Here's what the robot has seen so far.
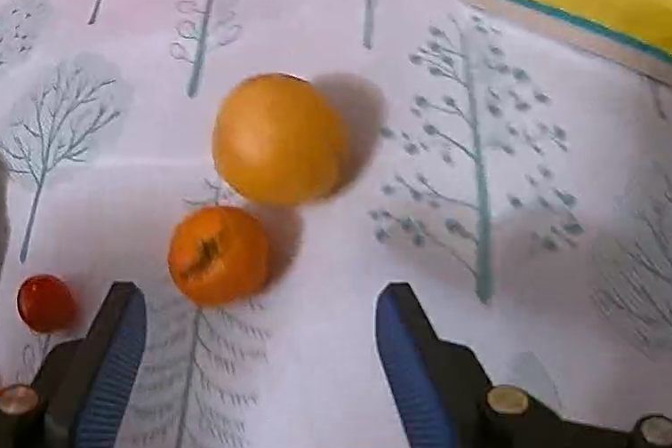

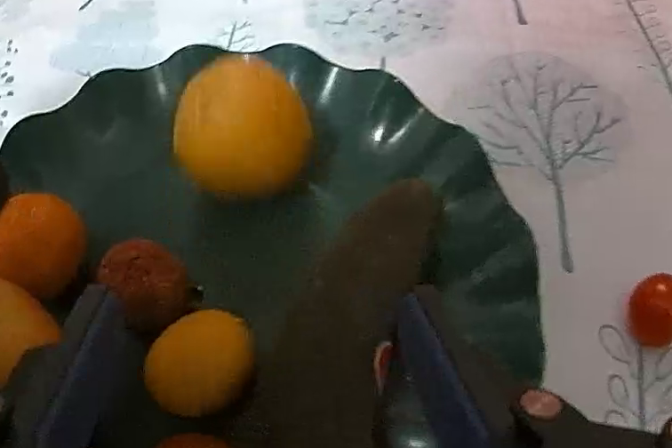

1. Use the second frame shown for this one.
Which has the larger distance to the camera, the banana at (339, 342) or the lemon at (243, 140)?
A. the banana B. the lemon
B.
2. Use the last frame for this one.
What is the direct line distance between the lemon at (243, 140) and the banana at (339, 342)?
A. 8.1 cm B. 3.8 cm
A.
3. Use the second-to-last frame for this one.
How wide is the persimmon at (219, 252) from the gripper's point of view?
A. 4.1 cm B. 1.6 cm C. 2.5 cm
A.
